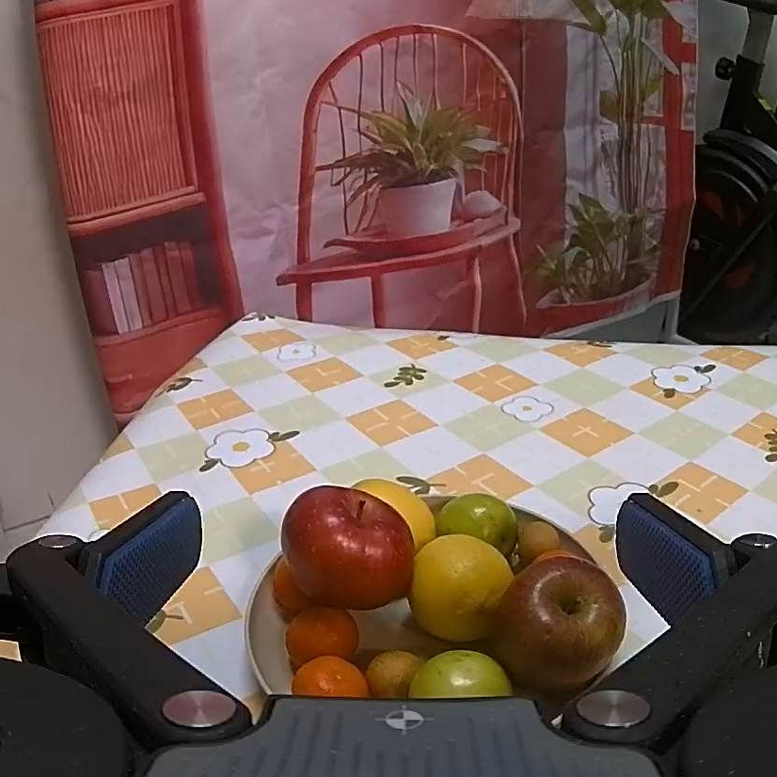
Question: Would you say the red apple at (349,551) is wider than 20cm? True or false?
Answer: False.

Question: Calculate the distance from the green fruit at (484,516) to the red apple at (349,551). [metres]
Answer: Roughly 0.100m in a straight line.

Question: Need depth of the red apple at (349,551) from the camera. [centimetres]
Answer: The camera is 32.4cm from the red apple at (349,551).

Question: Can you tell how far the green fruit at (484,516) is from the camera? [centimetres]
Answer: Estimated at 39.3cm.

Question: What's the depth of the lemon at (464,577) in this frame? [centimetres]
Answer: It's about 33.0cm away.

